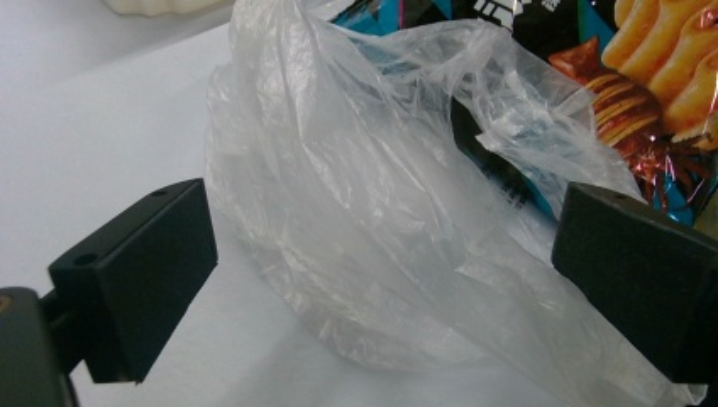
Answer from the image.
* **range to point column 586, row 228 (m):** 0.089
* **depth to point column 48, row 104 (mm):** 208
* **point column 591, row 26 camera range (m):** 0.159
